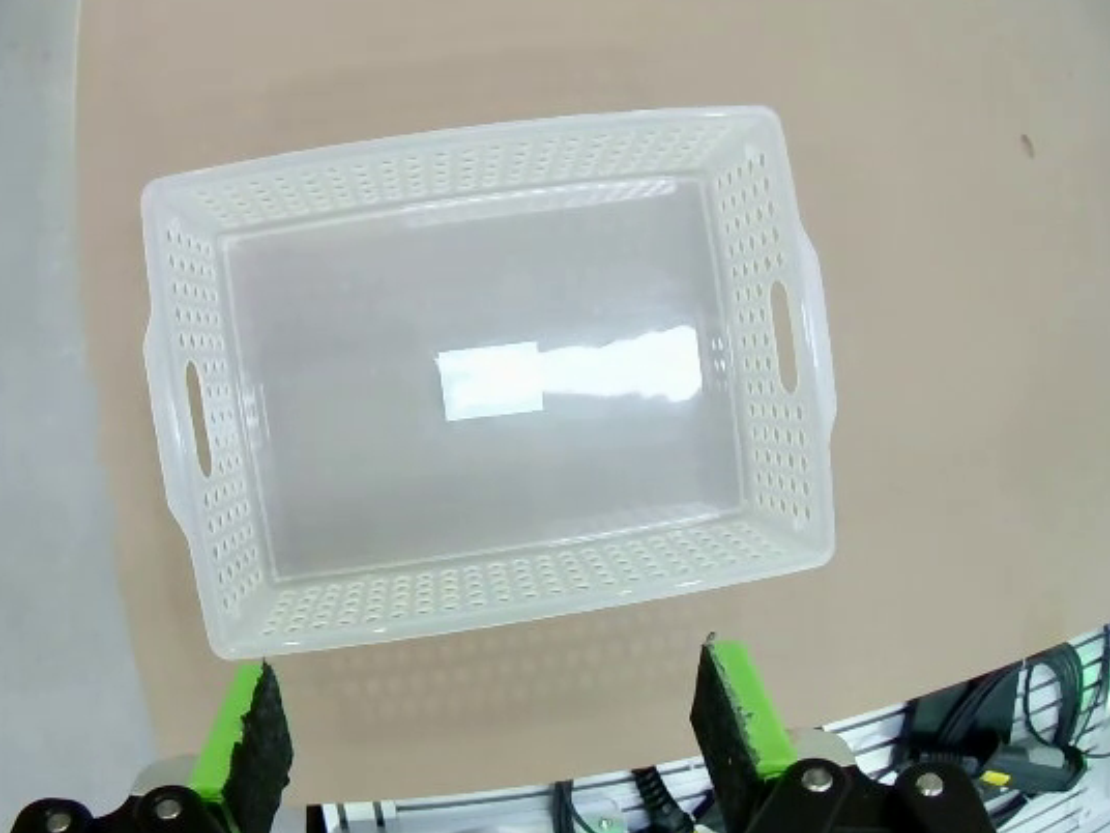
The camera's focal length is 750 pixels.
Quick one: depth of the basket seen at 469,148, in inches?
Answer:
around 12.4 inches
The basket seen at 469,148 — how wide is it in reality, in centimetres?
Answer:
around 21.3 centimetres
